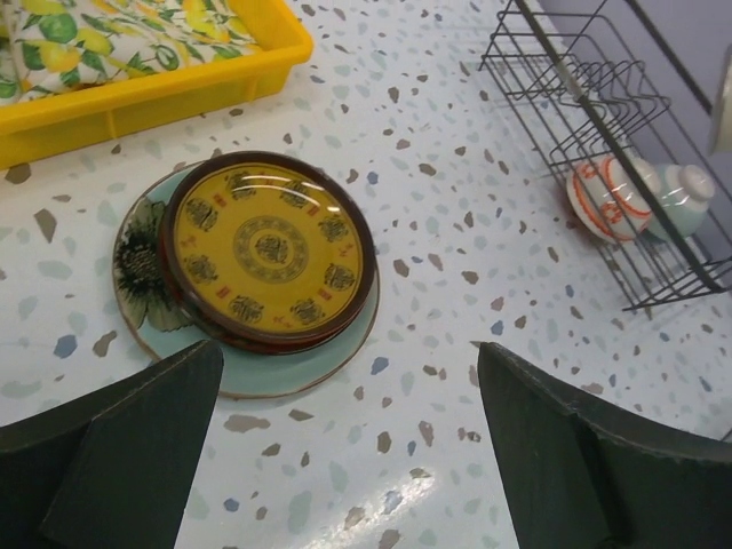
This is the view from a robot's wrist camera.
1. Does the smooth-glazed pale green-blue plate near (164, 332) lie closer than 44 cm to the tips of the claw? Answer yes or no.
yes
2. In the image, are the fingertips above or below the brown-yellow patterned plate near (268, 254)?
below
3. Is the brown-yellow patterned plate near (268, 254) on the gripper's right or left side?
left
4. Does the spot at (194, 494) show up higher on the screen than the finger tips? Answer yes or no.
no
